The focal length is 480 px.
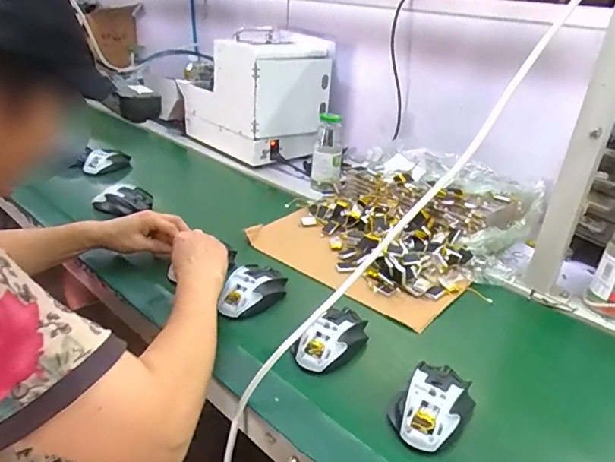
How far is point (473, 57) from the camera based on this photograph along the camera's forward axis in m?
1.020

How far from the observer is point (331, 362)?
573mm

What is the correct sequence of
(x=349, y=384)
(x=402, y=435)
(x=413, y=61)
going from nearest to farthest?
(x=402, y=435) → (x=349, y=384) → (x=413, y=61)

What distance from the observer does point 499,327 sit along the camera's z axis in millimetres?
736

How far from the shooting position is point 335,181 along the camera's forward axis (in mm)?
1031

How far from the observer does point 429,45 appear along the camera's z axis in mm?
1028

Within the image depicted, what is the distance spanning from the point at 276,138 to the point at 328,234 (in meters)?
0.355

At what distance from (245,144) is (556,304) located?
2.330 feet

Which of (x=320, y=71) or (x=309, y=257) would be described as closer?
(x=309, y=257)

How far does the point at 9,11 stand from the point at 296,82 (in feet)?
2.258

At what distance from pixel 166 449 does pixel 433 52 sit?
931mm

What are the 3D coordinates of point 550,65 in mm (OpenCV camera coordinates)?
(455, -310, 902)

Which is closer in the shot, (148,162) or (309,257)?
(309,257)

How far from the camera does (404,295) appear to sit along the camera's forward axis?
0.713 metres

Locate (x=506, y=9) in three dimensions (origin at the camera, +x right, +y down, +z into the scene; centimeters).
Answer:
(39.7, -44.1, 95.7)

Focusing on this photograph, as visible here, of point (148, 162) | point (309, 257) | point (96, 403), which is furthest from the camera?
point (148, 162)

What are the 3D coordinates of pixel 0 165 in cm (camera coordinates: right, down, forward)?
(-32.2, -6.9, 50.3)

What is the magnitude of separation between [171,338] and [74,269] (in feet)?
1.256

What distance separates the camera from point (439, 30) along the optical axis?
1008 millimetres

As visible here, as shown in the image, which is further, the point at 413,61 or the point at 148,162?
the point at 148,162

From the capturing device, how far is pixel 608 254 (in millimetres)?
685

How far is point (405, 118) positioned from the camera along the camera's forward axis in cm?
111.1

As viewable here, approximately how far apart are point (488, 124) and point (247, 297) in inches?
14.79
